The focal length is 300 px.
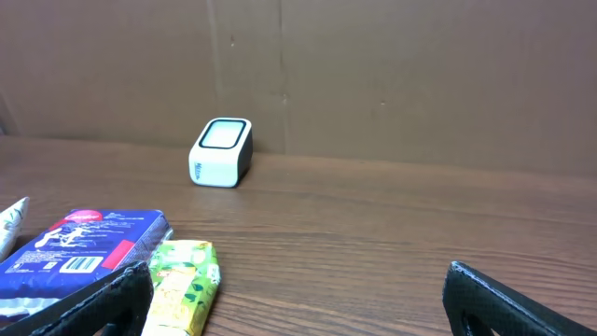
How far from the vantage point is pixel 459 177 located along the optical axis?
21.47 inches

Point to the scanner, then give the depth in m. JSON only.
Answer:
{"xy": [222, 152], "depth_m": 0.513}

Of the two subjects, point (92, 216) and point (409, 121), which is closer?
point (92, 216)

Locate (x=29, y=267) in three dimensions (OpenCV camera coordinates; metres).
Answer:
(-0.248, 0.094, 0.280)

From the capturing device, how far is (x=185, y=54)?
623 mm

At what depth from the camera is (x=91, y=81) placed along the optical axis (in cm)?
70.3

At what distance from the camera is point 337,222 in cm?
43.0

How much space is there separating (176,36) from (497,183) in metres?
0.669

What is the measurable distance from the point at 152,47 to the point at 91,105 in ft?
0.790

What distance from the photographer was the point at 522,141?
21.61 inches

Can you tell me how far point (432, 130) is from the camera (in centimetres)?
57.6

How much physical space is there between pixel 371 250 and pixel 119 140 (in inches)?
26.70

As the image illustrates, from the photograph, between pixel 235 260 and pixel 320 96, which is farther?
pixel 320 96

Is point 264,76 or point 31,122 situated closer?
point 264,76

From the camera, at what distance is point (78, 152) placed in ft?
2.268

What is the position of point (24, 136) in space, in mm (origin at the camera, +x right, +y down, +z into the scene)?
(-745, -83, 823)

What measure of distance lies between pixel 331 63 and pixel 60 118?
70.5 centimetres

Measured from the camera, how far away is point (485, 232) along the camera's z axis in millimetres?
403
